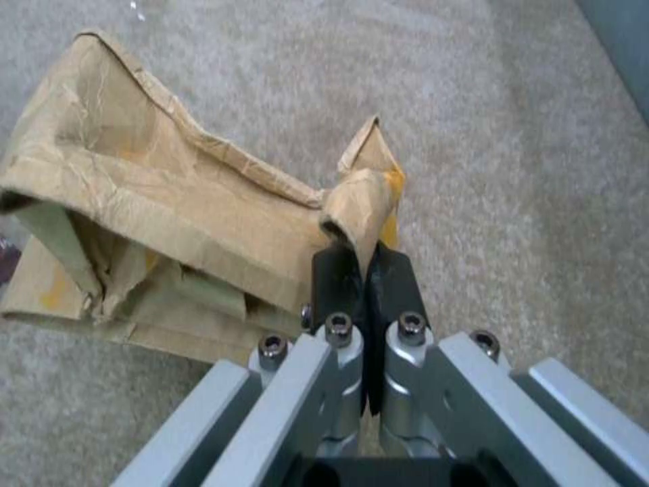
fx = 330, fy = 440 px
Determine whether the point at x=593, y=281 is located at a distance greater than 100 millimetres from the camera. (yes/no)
Yes
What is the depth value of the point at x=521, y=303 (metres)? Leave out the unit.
0.194
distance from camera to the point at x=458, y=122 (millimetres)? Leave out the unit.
296
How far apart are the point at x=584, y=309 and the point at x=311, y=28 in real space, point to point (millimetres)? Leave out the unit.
334
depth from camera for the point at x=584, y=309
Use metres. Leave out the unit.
0.195
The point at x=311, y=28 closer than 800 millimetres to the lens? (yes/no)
Yes
